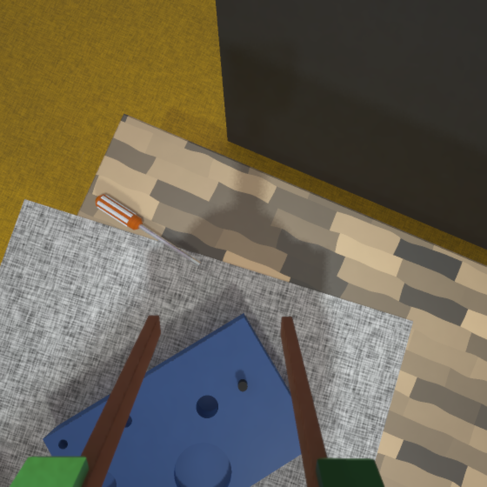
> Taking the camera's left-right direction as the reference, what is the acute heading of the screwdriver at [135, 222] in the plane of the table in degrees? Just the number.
33
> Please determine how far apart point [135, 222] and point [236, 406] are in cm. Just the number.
20
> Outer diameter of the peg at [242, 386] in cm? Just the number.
1
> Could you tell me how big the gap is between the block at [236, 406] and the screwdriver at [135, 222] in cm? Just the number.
6
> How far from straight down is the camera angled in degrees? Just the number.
4
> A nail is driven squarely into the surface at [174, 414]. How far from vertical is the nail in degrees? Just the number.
0
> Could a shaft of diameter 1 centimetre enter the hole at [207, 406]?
Yes
